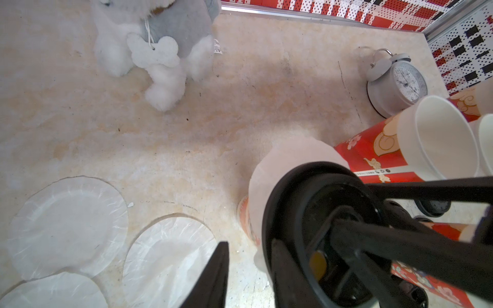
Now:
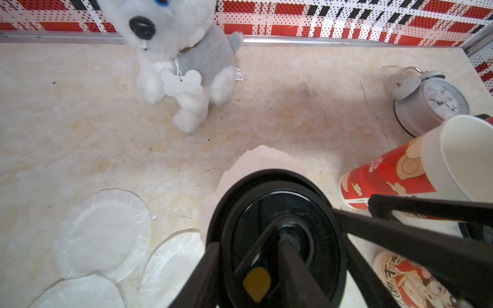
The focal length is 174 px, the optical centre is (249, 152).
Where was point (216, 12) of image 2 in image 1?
out of view
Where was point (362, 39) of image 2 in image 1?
[340, 17]
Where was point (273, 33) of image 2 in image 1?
[252, 2]
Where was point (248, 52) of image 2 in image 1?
[226, 22]
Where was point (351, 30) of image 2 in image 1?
[330, 6]
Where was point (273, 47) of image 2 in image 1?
[253, 18]
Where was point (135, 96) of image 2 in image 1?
[93, 67]
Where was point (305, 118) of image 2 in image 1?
[287, 97]
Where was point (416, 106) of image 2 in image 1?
[386, 87]
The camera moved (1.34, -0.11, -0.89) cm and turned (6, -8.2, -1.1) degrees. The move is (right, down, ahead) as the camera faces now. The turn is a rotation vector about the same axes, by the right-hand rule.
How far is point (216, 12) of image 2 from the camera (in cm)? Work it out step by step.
In image 1: out of view, so can't triangulate
Estimated depth: about 38.0 cm
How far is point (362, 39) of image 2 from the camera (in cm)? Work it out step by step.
In image 1: (340, 17)
Lens distortion: small, but non-square pixels can throw off triangulation
Estimated depth: about 46.4 cm
